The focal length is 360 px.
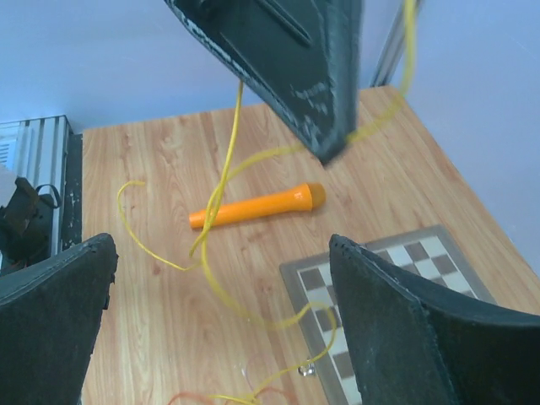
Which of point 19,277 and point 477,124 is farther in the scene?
point 477,124

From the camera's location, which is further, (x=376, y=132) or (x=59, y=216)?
(x=376, y=132)

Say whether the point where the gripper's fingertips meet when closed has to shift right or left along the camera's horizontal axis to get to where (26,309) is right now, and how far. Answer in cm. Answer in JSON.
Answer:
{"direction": "left", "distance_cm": 3.7}

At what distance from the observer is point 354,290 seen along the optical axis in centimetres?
12.1

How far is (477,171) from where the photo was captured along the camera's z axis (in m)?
0.690

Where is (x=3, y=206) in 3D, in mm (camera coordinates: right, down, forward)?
(-340, 5, 430)

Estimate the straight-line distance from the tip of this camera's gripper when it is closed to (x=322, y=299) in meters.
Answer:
0.413

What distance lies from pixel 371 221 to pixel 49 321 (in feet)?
1.980

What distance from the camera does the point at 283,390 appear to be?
1.574 feet

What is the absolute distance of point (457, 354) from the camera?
66 mm

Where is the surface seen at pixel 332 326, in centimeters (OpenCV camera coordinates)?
(8.5, 17.2, 51.0)

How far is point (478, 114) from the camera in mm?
664

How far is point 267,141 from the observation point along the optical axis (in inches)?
28.95

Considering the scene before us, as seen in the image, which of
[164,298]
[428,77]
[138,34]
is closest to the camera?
[164,298]

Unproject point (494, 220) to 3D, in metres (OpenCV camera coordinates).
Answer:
(0.391, 0.032, 0.672)

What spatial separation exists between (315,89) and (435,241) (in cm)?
56.0

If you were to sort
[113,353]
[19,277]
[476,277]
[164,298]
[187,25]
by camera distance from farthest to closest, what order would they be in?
[476,277]
[164,298]
[113,353]
[187,25]
[19,277]

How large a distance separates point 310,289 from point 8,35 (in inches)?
25.58

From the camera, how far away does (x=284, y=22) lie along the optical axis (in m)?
0.119

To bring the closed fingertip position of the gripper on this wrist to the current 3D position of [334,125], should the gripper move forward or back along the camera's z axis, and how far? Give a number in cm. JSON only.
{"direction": "back", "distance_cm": 3.1}

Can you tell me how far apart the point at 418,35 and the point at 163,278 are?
2.271ft

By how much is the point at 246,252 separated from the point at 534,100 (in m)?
0.487

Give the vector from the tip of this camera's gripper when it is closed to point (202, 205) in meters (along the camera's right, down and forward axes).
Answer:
(-0.100, -0.012, 0.485)

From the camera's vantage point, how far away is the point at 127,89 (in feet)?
2.362

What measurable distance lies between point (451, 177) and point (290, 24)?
2.267 ft

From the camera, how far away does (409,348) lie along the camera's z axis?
0.277 feet

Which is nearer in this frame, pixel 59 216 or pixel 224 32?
pixel 224 32
